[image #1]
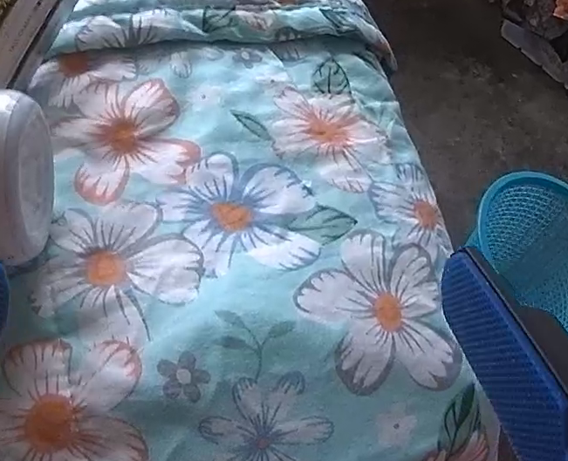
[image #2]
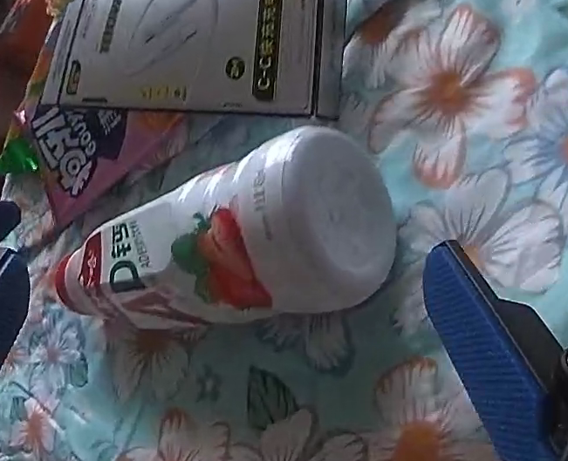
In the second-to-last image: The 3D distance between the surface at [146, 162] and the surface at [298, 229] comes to 77 millimetres.
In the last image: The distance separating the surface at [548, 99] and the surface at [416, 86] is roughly 61 millimetres.
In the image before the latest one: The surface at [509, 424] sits 89 millimetres from the camera.
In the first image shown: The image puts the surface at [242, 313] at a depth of 207 millimetres.
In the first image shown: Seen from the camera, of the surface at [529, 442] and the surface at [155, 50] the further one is the surface at [155, 50].
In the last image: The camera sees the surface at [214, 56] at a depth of 259 millimetres.
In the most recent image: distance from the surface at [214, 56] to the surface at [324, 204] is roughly 127 millimetres
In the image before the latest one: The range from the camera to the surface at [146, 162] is 244 millimetres.
